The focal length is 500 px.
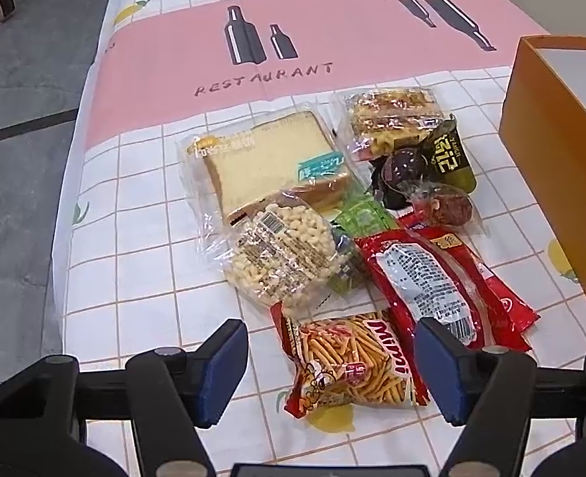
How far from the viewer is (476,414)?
0.075m

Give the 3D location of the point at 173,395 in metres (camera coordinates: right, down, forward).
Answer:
(-0.022, 0.028, 0.084)

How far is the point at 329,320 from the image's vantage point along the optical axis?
32.9 cm

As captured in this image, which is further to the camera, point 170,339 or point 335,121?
point 335,121

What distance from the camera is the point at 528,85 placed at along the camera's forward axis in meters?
0.388

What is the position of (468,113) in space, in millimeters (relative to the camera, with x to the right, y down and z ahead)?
(187, -132, 496)

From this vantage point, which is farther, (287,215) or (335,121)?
(335,121)

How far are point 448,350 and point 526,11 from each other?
0.753 m

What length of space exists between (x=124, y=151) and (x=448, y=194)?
326mm

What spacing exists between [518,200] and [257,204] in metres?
0.232

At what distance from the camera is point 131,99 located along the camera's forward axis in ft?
1.818

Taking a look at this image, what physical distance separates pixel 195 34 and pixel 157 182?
0.951 ft

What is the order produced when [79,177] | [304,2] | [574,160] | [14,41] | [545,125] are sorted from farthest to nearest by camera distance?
1. [14,41]
2. [304,2]
3. [79,177]
4. [545,125]
5. [574,160]

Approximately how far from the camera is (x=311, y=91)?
536mm

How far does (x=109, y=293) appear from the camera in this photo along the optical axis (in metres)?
0.385

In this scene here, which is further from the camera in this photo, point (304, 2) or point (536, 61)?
point (304, 2)

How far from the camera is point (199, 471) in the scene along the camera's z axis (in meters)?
0.064

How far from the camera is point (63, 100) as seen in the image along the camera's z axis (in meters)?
1.294

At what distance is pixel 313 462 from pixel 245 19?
1.927 ft

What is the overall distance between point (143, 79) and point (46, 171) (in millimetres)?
671

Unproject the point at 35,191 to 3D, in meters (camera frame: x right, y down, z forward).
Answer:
(-0.615, -0.103, 1.068)

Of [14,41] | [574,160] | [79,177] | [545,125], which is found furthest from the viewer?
[14,41]

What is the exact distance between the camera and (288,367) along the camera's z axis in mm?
337
